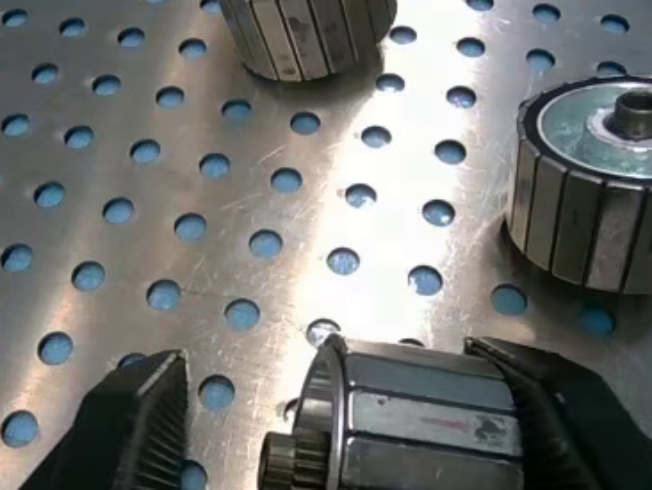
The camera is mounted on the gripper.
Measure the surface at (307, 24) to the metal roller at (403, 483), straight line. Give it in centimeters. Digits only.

9.3

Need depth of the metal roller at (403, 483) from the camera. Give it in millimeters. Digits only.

79

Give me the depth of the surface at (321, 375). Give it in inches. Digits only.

3.9

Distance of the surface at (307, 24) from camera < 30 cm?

Yes.

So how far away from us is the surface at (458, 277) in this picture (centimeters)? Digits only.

12.9

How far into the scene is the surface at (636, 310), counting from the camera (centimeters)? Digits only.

12.5

